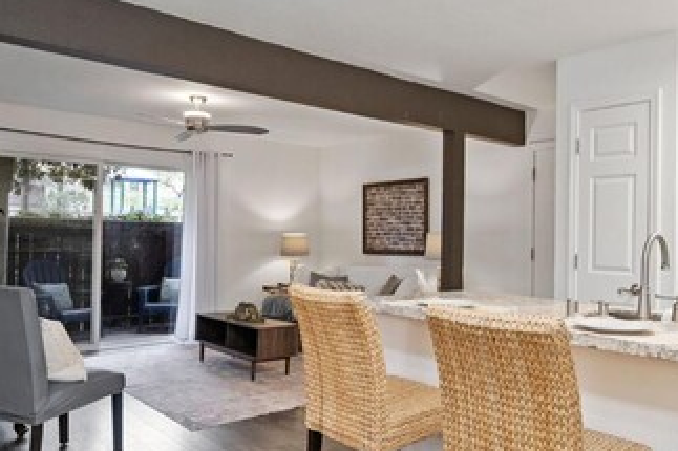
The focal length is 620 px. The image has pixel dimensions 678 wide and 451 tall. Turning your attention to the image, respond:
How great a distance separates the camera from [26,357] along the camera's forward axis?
316 centimetres

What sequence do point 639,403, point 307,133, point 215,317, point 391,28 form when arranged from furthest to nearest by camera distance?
point 307,133 > point 215,317 > point 391,28 > point 639,403

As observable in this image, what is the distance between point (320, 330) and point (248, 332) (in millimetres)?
3485

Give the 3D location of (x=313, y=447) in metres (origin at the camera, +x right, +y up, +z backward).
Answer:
(-0.08, -0.85, -2.38)

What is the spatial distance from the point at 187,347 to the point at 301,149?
2916mm

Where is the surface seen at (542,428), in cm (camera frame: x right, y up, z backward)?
(52, -51, -149)

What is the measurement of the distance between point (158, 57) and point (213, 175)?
4.00 m

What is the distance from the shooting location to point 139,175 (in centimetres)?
721

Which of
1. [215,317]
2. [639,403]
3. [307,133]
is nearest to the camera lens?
[639,403]

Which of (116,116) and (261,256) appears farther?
(261,256)

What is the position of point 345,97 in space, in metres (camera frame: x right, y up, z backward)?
(0.07, 0.85, -4.16)

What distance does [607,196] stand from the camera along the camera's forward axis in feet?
11.8

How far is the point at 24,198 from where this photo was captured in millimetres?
6559

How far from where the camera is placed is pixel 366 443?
2.08 meters

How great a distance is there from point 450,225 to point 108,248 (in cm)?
403

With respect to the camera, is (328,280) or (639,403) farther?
(328,280)

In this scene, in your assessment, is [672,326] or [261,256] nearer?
[672,326]

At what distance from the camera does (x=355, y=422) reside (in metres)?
2.13

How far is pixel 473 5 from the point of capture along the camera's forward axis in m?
3.07

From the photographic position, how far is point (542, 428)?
1.49 m

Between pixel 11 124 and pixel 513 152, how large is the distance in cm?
477

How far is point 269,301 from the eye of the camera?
6.23 m

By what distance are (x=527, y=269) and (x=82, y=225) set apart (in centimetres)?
460
